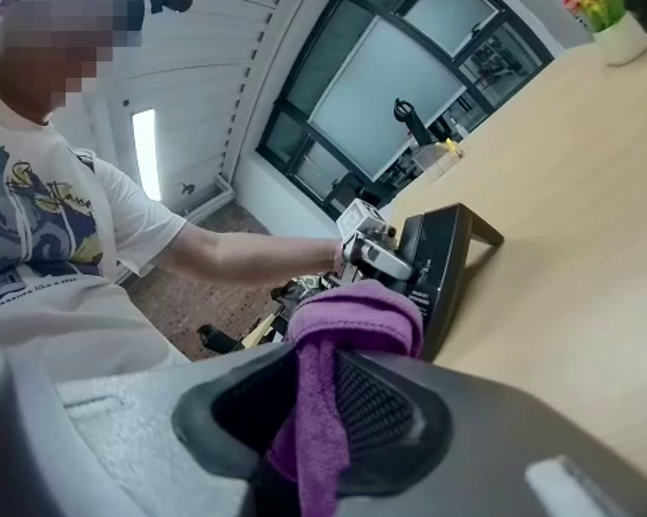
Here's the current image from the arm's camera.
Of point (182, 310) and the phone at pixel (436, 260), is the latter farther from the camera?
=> no
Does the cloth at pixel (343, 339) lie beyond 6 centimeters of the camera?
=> yes
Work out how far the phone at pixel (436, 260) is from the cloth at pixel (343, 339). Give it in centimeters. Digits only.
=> 19
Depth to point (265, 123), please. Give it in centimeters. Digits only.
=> 268
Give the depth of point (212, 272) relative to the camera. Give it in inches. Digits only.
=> 14
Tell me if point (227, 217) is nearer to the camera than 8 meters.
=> yes
